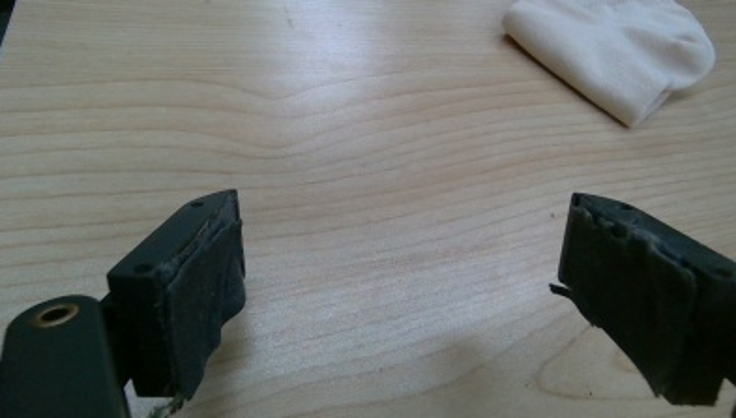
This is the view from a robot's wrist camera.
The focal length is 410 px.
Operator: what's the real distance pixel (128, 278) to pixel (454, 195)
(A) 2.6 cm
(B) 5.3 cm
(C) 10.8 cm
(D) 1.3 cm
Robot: (C) 10.8 cm
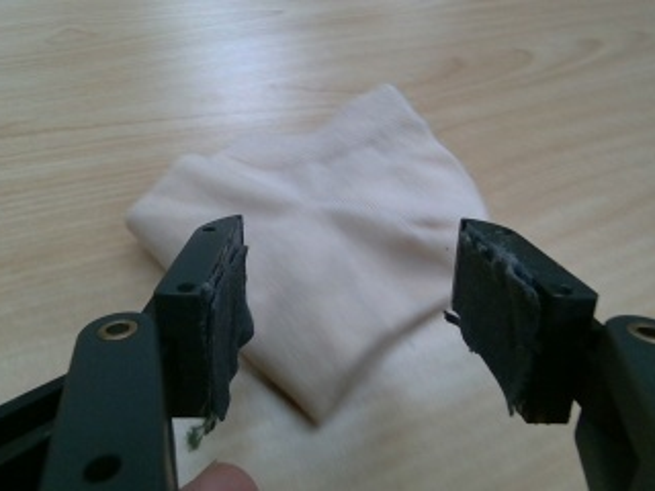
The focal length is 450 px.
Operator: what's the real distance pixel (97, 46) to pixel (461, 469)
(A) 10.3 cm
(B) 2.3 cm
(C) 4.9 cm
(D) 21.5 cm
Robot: (D) 21.5 cm
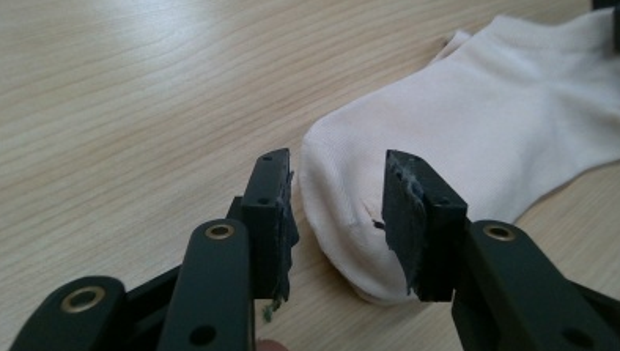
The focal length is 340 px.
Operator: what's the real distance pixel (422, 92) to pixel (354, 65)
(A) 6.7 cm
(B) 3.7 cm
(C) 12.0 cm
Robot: (B) 3.7 cm
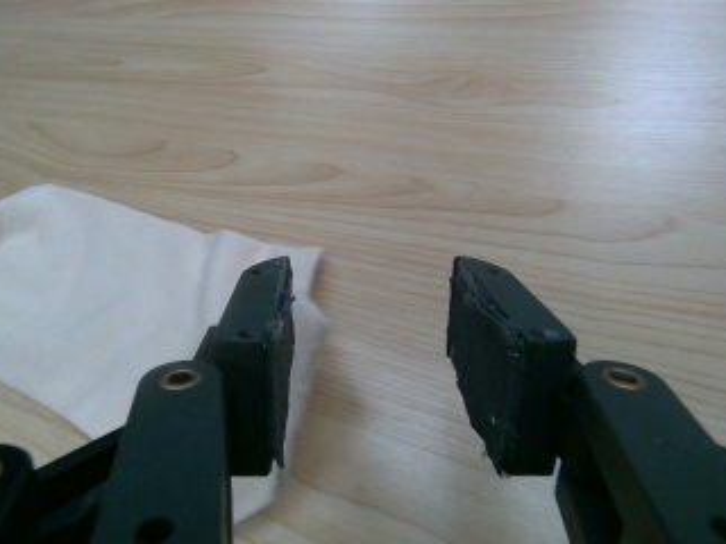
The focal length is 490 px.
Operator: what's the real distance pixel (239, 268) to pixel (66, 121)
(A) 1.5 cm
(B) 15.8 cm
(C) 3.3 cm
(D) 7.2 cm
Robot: (B) 15.8 cm
